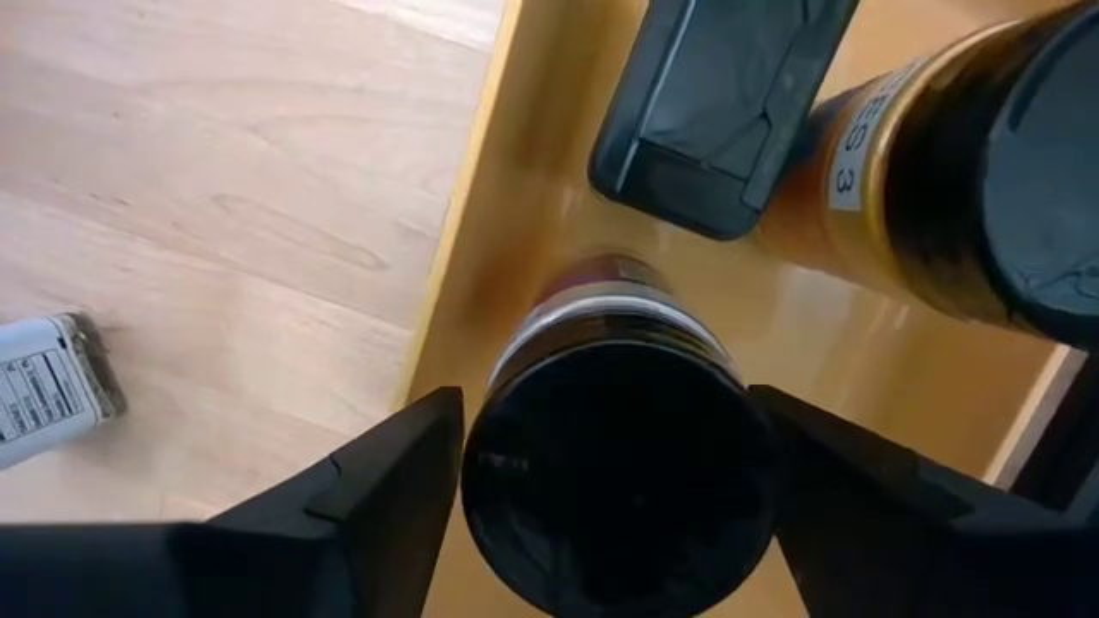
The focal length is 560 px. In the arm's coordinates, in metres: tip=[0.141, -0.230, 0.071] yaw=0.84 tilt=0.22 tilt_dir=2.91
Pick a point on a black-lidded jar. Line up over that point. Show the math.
Black-lidded jar: at (615, 450)
Going straight down, the gripper lands at: (605, 406)
Offset right in the picture ~ 0.002 m
Offset up in the picture ~ 0.003 m
Picture right, in the arm's axes = (cos(yaw), sin(yaw)) = (cos(0.84), sin(0.84)) = (0.667, 0.745)
Picture up, in the arm's axes = (-sin(yaw), cos(yaw)) = (-0.745, 0.667)
Move = offset right * picture right + offset up * picture up = 0.002 * (0.667, 0.745) + 0.003 * (-0.745, 0.667) = (-0.001, 0.003) m
Target = tip + move = (0.141, -0.230) + (-0.001, 0.003) = (0.140, -0.227) m
Length of the move = sqrt((-0.001)**2 + 0.003**2) = 0.003 m
Lined up already (within 0.02 m)? 0.003 < 0.02, so yes
